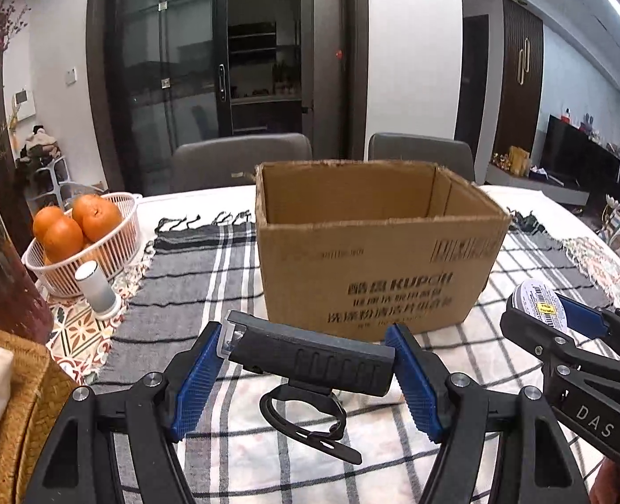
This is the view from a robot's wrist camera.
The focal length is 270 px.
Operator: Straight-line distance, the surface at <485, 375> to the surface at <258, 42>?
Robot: The Euclidean distance from the surface at <485, 375> to the surface at <258, 42> measures 362.1cm.
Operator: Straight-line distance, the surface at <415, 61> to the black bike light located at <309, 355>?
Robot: The Euclidean distance from the surface at <415, 61> to the black bike light located at <309, 355> measures 159.4cm.
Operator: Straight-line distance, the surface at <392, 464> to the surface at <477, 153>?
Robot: The Euclidean distance from the surface at <392, 464> to the surface at <477, 153> measures 322.3cm.
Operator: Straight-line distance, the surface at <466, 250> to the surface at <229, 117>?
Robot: The Euclidean distance from the surface at <466, 250> to the surface at <229, 117> measures 143.9cm.
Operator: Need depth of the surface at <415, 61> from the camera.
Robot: From where the picture was taken, the surface at <415, 61> is about 113.0cm away.
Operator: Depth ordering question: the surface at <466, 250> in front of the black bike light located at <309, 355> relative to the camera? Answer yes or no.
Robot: no
